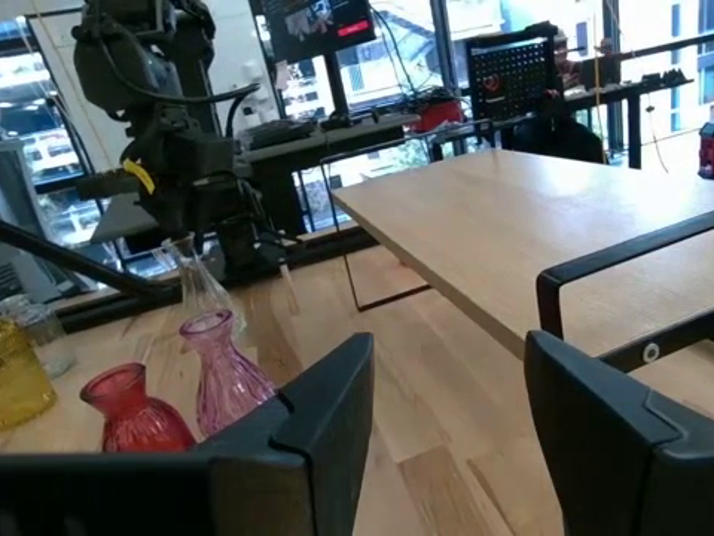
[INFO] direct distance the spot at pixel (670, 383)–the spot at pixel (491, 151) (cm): 31
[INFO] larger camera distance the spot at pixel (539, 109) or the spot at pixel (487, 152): spot at pixel (539, 109)
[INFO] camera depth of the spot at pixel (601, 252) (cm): 15
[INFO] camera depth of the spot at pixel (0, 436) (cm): 50
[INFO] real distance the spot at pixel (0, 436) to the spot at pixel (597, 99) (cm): 296
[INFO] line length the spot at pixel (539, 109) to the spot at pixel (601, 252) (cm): 265
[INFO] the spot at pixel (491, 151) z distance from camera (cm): 53
